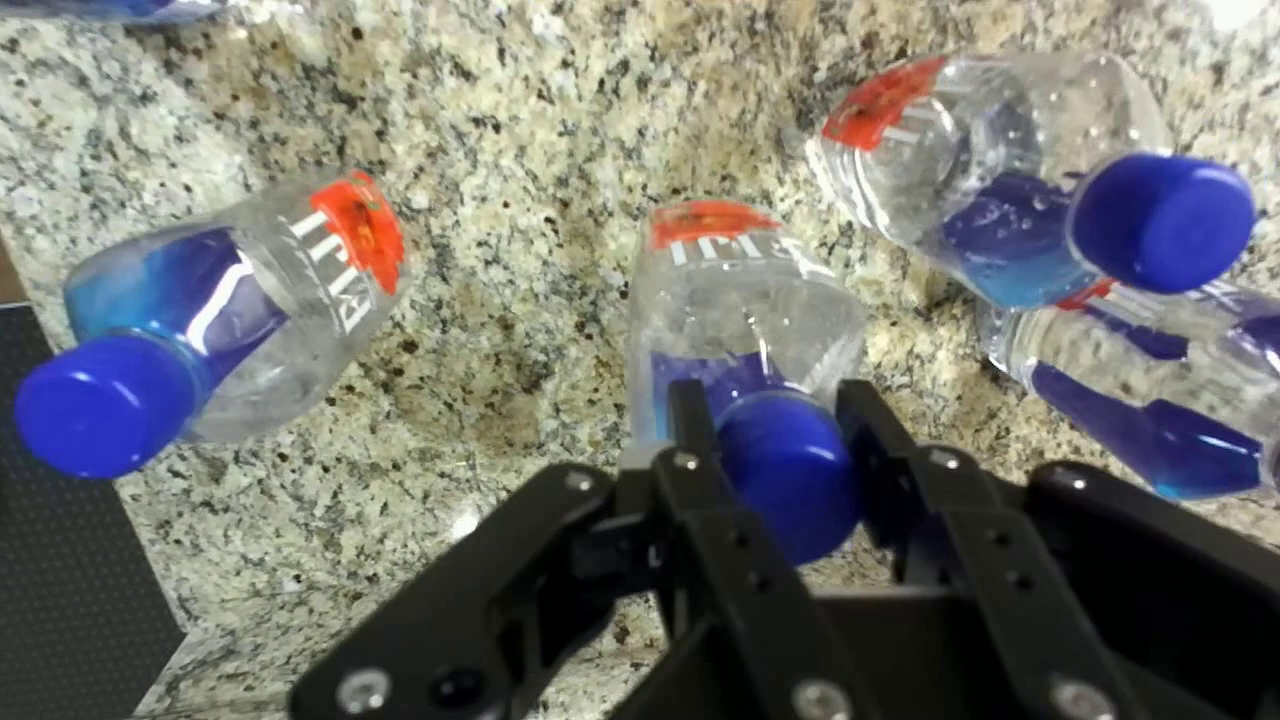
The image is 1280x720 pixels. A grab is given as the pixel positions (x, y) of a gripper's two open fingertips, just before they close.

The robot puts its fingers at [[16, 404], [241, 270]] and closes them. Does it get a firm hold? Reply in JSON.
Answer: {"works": true}

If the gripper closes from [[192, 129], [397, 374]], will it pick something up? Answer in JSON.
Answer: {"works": false, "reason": "misses"}

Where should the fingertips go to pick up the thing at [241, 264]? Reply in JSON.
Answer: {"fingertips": [[41, 282], [263, 448]]}

